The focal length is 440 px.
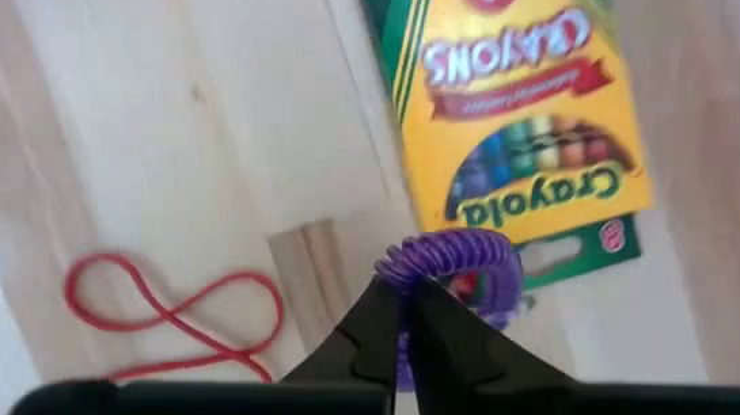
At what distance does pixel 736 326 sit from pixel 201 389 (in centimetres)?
18.6

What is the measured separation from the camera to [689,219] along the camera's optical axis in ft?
0.49

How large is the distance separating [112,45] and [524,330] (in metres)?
0.17

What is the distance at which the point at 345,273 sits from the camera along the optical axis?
147mm

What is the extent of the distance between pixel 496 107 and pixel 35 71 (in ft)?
0.48

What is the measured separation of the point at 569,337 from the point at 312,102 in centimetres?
11.7

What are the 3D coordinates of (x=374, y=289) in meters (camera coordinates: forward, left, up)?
(0.095, -0.001, -0.018)

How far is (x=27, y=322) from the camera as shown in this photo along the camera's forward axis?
144mm

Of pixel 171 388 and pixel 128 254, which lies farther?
pixel 128 254

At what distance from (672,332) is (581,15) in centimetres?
11.1

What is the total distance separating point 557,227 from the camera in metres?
0.14

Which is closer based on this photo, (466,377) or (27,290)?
(466,377)

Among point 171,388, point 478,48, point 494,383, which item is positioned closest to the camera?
point 171,388

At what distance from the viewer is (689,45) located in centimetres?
14.6

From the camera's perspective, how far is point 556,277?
14.9 centimetres

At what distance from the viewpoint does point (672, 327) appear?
0.501ft

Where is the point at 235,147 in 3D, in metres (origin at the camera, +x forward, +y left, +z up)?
(0.142, 0.044, 0.020)

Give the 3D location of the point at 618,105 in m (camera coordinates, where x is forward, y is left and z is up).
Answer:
(0.136, -0.076, 0.031)

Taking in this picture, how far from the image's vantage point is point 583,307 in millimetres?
151

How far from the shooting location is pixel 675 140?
0.486ft

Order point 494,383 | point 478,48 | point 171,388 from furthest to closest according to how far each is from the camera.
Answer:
1. point 478,48
2. point 494,383
3. point 171,388

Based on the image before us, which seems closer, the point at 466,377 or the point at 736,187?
the point at 466,377

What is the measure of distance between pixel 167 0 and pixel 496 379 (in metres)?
0.14
